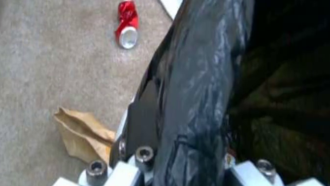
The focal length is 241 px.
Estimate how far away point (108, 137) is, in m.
0.511
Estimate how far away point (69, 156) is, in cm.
53.3
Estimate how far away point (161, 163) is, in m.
0.080
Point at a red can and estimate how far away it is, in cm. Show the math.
Position in the image: (125, 24)
Opposite edges: (118, 23), (138, 25)
Size in the image = sqrt((138 - 118)^2 + (25 - 23)^2) = 20 px
Physical size ≈ 5.7 cm
Depth = focal length * physical size / size in the image = 241 * 5.7 / 20 = 68.7 cm
